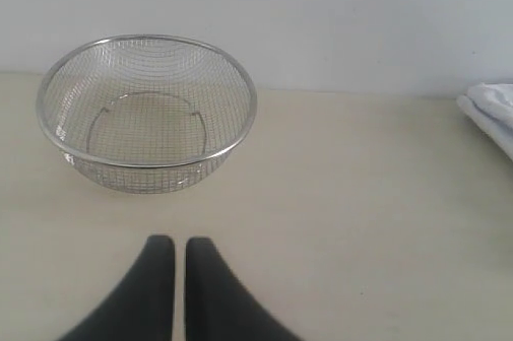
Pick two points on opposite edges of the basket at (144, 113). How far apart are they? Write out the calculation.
Real size ≈ 20.0 cm
Edge pixels: (37, 113), (255, 113)
Size in pixels = 255 - 37 = 218 px
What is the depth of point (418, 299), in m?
0.37
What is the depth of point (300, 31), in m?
0.63
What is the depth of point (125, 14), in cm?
63.1
